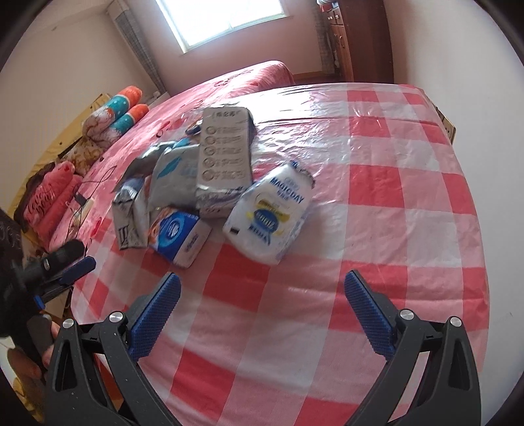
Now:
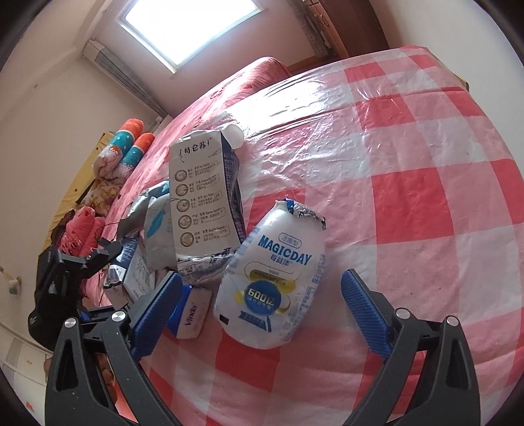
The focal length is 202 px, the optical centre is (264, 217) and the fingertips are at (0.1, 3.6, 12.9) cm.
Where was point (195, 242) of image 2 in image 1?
[214, 178]
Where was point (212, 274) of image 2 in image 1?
[225, 203]
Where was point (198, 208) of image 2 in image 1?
[221, 155]
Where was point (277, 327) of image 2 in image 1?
[274, 243]
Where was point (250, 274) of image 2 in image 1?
[259, 202]
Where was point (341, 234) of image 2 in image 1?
[323, 194]
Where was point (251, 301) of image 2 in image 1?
[258, 220]
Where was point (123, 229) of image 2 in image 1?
[131, 170]
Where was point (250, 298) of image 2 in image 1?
[257, 218]
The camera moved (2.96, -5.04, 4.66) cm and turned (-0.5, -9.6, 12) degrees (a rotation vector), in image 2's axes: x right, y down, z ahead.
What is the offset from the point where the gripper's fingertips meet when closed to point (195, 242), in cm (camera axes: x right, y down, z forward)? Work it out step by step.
Match in image 1: (214, 178)
Lens distortion: small
With the camera's turn undone = (214, 178) rotated by (0.5, 9.6, -12) degrees = (242, 185)
Parallax in y = 185 - 242 = -57 px
Pixels from centre = 185 - 217 = -32 px
Depth = (focal length * move down - pixels from centre * move ahead) / parallax = (202 * (-5.04) - (-32) * 4.66) / (-57) = (-1018.08 - (-149.12)) / (-57) = -868.96 / (-57) = 15.2 cm
Right of the camera: about -5.5 cm
Down from the camera: about 2.0 cm
Offset = (right, down, depth) - fingertips = (-5.5, 2.0, 15.2) - (0.1, 3.6, 12.9) = (-5.6, -1.6, 2.3) cm
Between the fingers? no
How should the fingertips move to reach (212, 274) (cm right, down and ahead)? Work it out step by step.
Match in image 1: (225, 203)
Lens distortion: small
With the camera's turn undone = (225, 203) rotated by (0.5, 9.6, -12) degrees = (257, 206)
Parallax in y = 206 - 274 = -68 px
Pixels from centre = 206 - 217 = -11 px
Depth = (focal length * move down - pixels from centre * move ahead) / parallax = (202 * (-5.04) - (-11) * 4.66) / (-68) = (-1018.08 - (-51.26)) / (-68) = -966.82 / (-68) = 14.2 cm
Right of the camera: about -3.8 cm
Down from the camera: about 4.2 cm
Offset = (right, down, depth) - fingertips = (-3.8, 4.2, 14.2) - (0.1, 3.6, 12.9) = (-3.9, 0.6, 1.3) cm
Between the fingers? maybe
